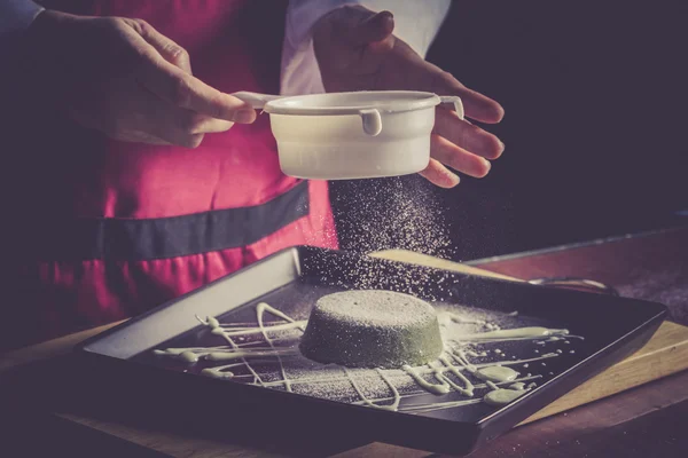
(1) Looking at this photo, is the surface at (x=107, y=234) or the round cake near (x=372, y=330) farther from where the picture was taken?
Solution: the surface at (x=107, y=234)
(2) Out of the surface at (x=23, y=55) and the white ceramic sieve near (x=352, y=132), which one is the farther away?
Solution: the surface at (x=23, y=55)
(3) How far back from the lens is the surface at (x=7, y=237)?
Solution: 44.2 inches
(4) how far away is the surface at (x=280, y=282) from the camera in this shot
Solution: 44.1 inches
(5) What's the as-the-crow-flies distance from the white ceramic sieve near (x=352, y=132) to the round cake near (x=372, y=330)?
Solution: 7.1 inches
